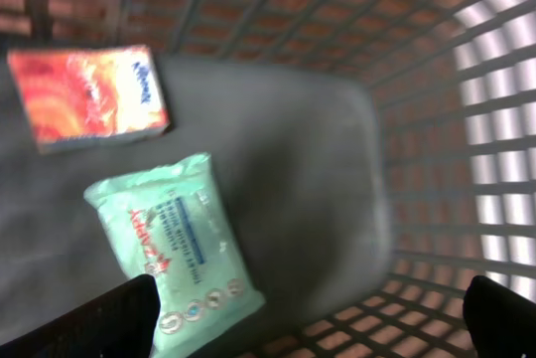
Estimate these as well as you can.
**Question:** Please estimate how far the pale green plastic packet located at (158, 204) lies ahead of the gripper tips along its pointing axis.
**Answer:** 11.1 centimeters forward.

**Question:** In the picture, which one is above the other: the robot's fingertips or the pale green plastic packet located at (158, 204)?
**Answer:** In the picture, the pale green plastic packet located at (158, 204) is above the robot's fingertips.

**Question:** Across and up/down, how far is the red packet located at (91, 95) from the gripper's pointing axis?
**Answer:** The in-plane displacement from the gripper axis to the red packet located at (91, 95) amounts to 12.9 centimeters left and 3.3 centimeters up.

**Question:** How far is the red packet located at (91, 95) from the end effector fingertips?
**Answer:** It measures 18.0 centimeters.

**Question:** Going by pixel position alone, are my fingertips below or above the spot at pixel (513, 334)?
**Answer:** The fingertips appear above the spot at pixel (513, 334) in the 2D image.

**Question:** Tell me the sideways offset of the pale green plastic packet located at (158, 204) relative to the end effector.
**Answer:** For the pale green plastic packet located at (158, 204): 9.9 centimeters left.

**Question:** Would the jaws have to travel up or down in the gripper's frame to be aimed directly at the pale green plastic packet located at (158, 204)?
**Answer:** In the gripper frame, the vertical direction toward the pale green plastic packet located at (158, 204) is down.

